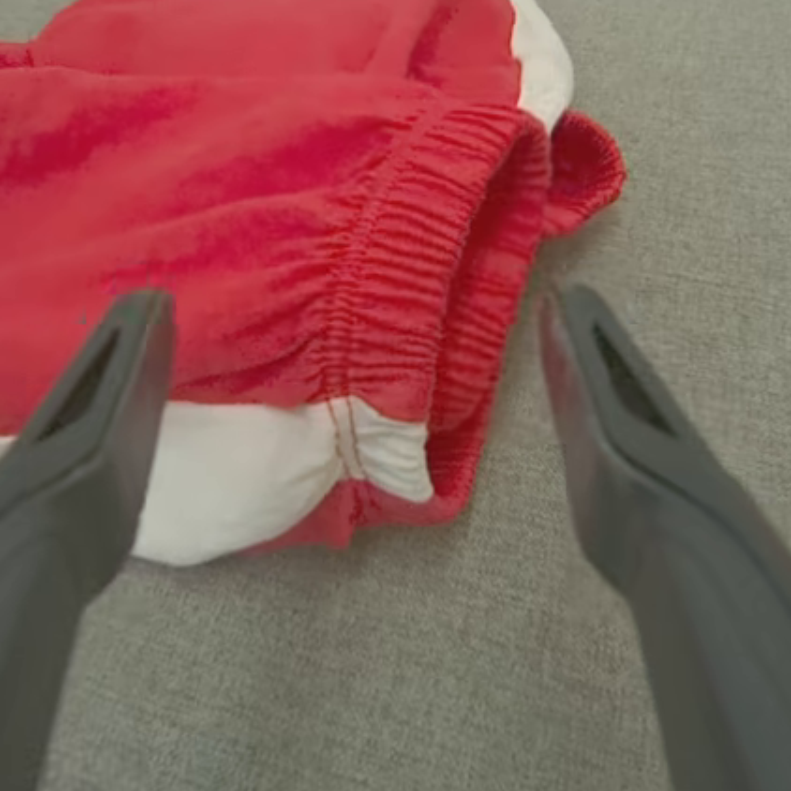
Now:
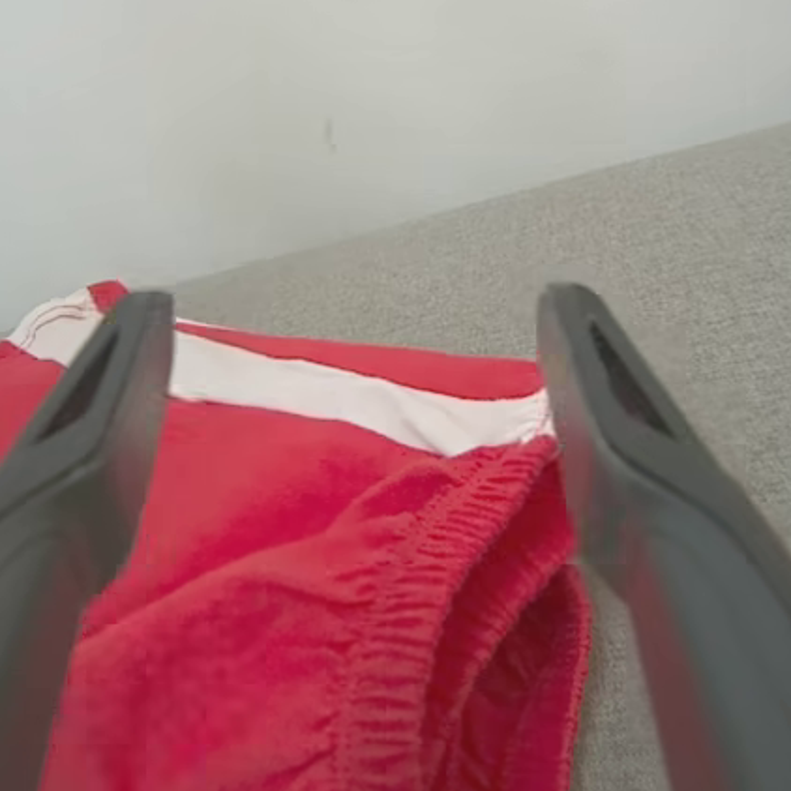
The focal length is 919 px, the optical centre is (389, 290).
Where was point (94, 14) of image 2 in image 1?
out of view
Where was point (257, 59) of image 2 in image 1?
out of view
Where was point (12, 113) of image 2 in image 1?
out of view
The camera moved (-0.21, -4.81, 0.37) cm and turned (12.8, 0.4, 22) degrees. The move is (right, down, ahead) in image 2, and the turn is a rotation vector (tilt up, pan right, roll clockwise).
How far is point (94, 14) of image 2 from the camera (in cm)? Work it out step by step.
In image 1: out of view, so can't triangulate
Estimated depth ~ 60.5 cm
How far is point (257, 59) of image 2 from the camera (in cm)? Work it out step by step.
In image 1: out of view, so can't triangulate
Estimated depth ~ 60.9 cm
